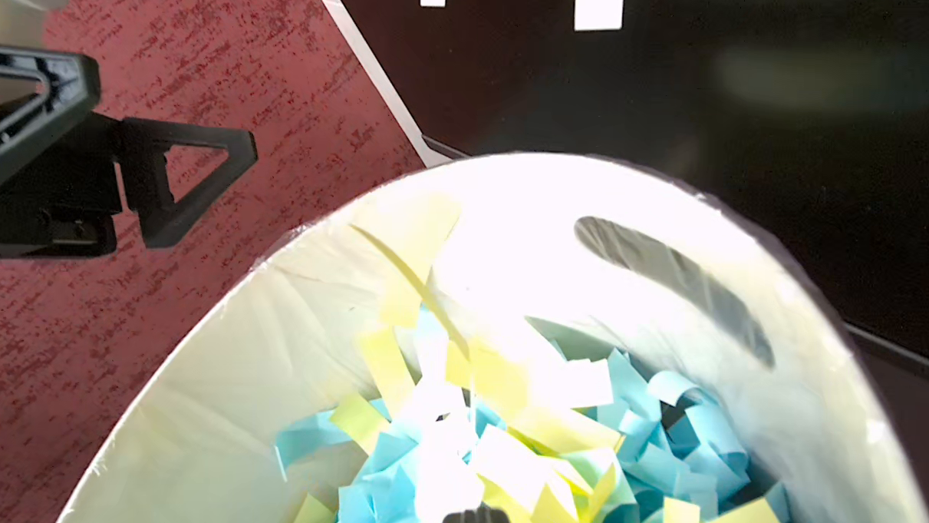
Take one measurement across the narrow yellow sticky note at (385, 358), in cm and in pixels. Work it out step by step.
Real size ≈ 4.2 cm
Edges: (372, 331), (406, 401)
Size in the image = √((406 − 372)² + (401 − 331)²) = 78 px
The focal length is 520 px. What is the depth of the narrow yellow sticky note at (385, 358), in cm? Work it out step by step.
Distance from the camera = focal length × real size / size in the image = 520 × 4.2 / 78 = 28.0 cm
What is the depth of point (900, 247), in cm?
17.4
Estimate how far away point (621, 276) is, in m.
0.220
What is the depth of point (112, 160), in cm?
27.5
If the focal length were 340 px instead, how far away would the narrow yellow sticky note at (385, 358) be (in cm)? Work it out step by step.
Distance from the camera = focal length × real size / size in the image = 340 × 4.2 / 78 = 18.3 cm
